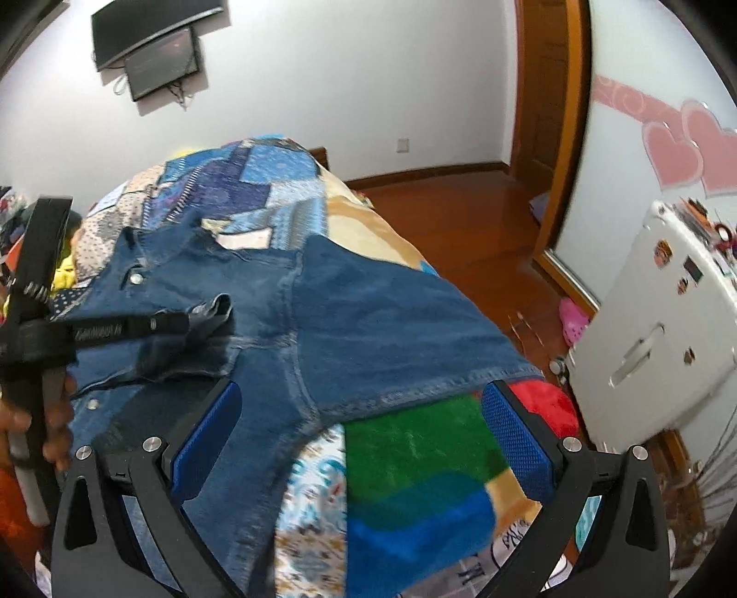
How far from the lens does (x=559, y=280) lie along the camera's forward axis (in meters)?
0.948

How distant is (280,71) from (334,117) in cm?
41.7

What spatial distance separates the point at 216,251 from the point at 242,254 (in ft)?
0.146

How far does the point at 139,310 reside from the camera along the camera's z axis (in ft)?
0.969

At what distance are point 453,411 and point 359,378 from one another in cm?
7.6

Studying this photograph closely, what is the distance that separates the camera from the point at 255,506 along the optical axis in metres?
0.134

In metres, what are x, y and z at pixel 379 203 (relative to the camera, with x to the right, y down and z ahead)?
(0.114, -0.590, 1.573)

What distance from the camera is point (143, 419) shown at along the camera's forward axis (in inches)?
7.13

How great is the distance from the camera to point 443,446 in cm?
17.3

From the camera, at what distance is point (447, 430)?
181mm

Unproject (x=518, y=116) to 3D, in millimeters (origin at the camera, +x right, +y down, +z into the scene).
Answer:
(1096, -1308, 1408)

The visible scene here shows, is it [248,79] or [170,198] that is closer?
[170,198]

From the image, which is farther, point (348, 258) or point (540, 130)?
point (540, 130)

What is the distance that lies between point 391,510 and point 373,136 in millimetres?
1749

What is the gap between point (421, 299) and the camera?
28.1 centimetres

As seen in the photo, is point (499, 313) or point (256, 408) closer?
point (256, 408)

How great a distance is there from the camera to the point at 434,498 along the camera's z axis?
14.7 cm

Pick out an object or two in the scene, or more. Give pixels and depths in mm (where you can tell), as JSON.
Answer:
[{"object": "white fridge-like cabinet", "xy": [654, 331]}, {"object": "patchwork bedspread", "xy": [415, 460], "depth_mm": 167}, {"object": "blue denim jacket", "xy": [369, 313], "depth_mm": 257}, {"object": "screen", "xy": [152, 51]}, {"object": "pink shoe", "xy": [574, 322], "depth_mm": 834}]
